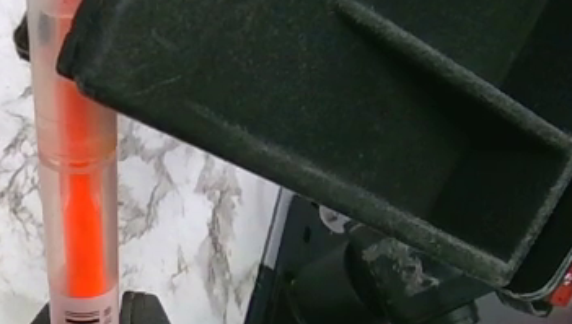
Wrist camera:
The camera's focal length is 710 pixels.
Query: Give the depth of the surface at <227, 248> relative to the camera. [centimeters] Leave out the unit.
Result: 50.3
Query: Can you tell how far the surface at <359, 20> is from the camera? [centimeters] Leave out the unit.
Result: 9.5
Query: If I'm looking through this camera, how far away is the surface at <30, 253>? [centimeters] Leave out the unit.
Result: 38.5
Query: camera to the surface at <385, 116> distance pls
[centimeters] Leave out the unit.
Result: 10.6
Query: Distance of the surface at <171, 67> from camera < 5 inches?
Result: Yes
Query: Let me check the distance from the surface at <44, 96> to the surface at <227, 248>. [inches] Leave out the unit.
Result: 16.9
